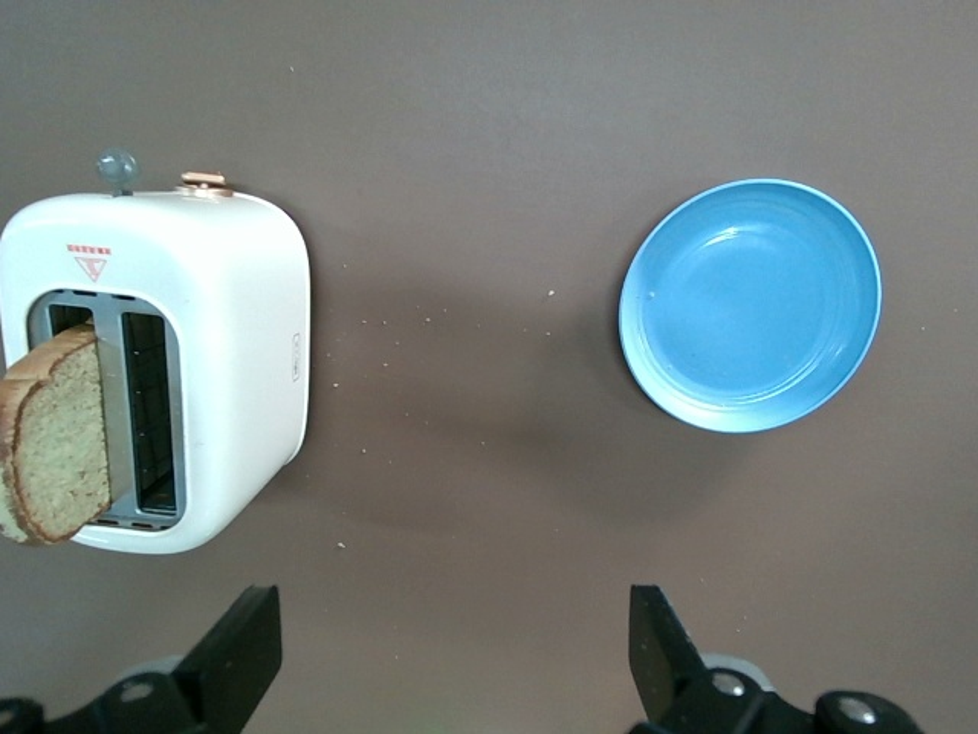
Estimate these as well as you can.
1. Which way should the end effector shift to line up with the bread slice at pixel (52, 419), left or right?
Left.
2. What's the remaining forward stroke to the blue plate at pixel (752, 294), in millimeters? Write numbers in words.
Three hundred fifteen millimetres.
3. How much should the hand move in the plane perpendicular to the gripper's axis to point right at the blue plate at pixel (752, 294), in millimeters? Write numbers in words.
Right two hundred fifteen millimetres, then up ninety-eight millimetres.
